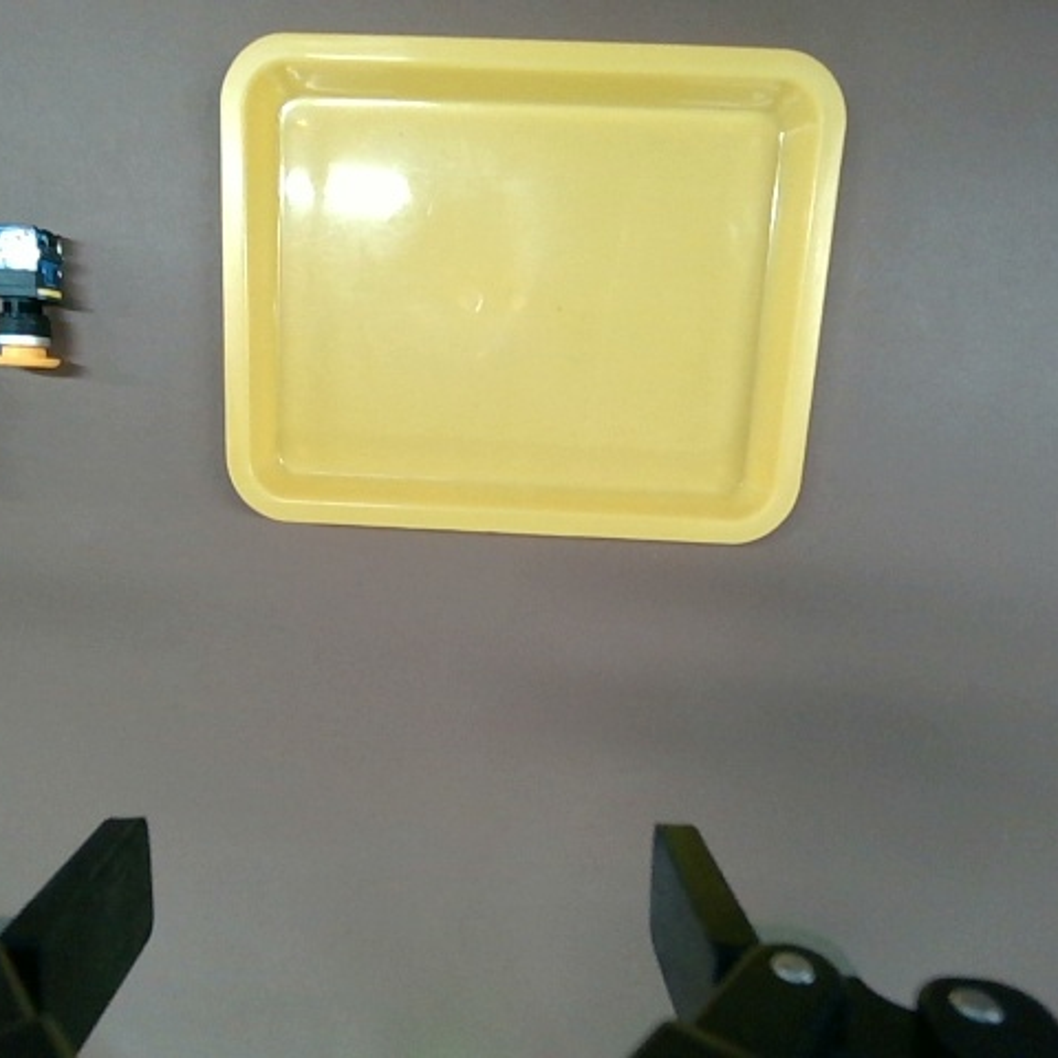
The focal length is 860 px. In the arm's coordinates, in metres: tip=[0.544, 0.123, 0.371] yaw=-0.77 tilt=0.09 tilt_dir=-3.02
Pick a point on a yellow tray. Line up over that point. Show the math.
Yellow tray: at (527, 265)
Spot straight below the gripper: (475, 521)
Error right in the picture: about 0.032 m
Error up in the picture: about 0.148 m
Picture right, in the arm's axes = (cos(yaw), sin(yaw)) = (cos(-0.77), sin(-0.77)) = (0.718, -0.696)
Picture up, in the arm's axes = (-sin(yaw), cos(yaw)) = (0.696, 0.718)
Move = error right * picture right + error up * picture up = 0.032 * (0.718, -0.696) + 0.148 * (0.696, 0.718) = (0.126, 0.084) m
Target = tip + move = (0.544, 0.123) + (0.126, 0.084) = (0.670, 0.207) m
Length of the move = sqrt(0.126^2 + 0.084^2) = 0.151 m
Lined up before moving (within 0.02 m)? 0.151 >= 0.02, so no
